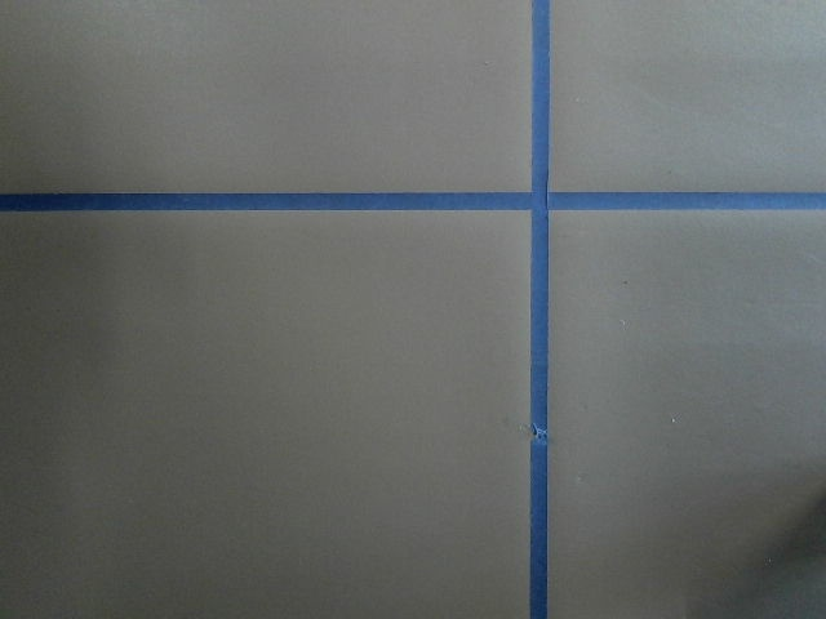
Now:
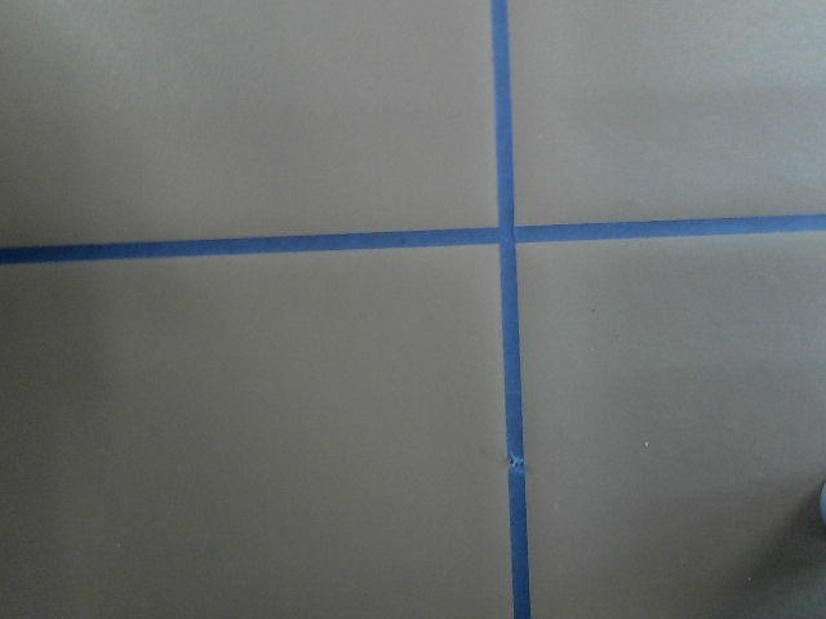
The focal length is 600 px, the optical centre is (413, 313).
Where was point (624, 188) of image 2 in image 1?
[662, 157]
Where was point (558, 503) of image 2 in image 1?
[580, 477]
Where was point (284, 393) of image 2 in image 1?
[304, 356]
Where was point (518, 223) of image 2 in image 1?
[551, 189]
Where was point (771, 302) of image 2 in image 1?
[807, 280]
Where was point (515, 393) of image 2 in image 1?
[541, 364]
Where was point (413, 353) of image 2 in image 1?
[438, 319]
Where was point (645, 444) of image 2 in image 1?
[672, 420]
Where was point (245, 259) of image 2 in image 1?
[268, 216]
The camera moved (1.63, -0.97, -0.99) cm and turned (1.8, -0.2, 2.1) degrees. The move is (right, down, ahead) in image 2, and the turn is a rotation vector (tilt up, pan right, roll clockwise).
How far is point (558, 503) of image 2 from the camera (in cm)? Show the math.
Match in image 1: (580, 477)
Lens distortion: small
With the camera's turn undone = (580, 477) rotated by (-1.8, 0.2, -2.1) degrees = (590, 491)
Disparity in x = 590 − 558 = 32 px
Pixels from centre = 590 − 413 = 177 px
Depth = (focal length × move right − pixels from centre × move ahead) ÷ disparity = (600 × 1.63 − 177 × (-0.99)) ÷ 32 = (978 − (-175.23)) ÷ 32 = 1153.23 ÷ 32 = 36.0 cm
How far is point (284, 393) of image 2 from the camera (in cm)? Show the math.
Match in image 1: (304, 356)
Lens distortion: small
With the camera's turn undone = (304, 356) rotated by (-1.8, 0.2, -2.1) degrees = (308, 379)
Disparity in x = 308 − 284 = 24 px
Pixels from centre = 308 − 413 = -105 px
Depth = (focal length × move right − pixels from centre × move ahead) ÷ disparity = (600 × 1.63 − (-105) × (-0.99)) ÷ 24 = (978 − 103.95) ÷ 24 = 874.05 ÷ 24 = 36.4 cm
